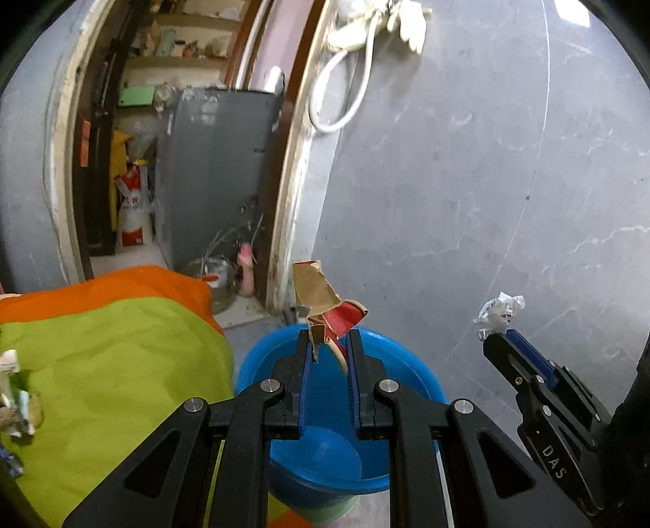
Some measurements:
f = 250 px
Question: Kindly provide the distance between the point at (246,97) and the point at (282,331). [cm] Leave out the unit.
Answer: 96.6

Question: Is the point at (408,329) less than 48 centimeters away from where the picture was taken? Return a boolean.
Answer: False

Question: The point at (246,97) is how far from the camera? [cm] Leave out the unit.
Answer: 80.4

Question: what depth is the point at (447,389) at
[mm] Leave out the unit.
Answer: 572

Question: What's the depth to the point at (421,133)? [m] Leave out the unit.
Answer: 0.524

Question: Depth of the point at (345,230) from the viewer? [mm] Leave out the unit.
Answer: 795

